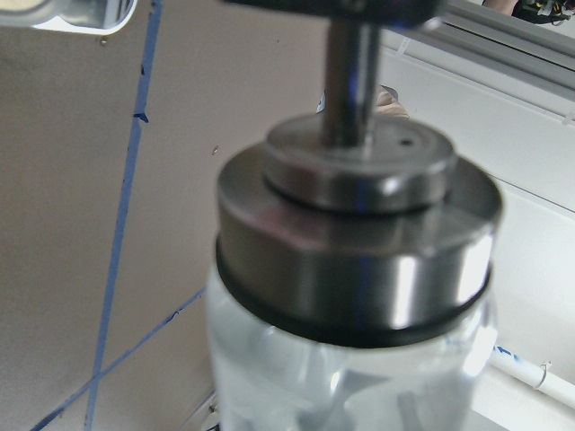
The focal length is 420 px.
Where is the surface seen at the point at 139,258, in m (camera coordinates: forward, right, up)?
(0.362, -0.130, -0.038)

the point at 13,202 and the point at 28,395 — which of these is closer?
the point at 13,202

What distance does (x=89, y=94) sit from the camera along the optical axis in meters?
0.229

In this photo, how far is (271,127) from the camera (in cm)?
50.0

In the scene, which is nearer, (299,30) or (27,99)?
(27,99)

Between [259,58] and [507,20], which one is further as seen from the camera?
[507,20]

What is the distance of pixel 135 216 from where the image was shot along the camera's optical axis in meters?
0.326

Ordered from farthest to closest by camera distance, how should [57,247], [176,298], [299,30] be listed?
[176,298] > [299,30] > [57,247]

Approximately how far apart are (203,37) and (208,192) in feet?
0.550

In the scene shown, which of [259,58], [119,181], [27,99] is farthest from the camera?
[259,58]

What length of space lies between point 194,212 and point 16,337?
0.190m

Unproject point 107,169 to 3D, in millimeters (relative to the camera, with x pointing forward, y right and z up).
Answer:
(271, -118, 29)

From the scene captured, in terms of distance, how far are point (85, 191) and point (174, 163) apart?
0.091 metres

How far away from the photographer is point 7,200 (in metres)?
0.213

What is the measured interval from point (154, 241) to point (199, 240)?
0.093 meters

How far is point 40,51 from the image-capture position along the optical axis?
0.191m

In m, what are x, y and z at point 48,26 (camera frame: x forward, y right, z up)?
(0.168, -0.098, 0.076)

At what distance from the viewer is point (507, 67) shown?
50.2cm

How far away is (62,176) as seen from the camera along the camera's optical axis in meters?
0.239

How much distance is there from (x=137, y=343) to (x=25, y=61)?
33.0cm

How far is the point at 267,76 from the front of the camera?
0.426 m

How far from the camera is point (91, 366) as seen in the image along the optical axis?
37.3 cm

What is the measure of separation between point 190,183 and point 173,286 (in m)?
0.136
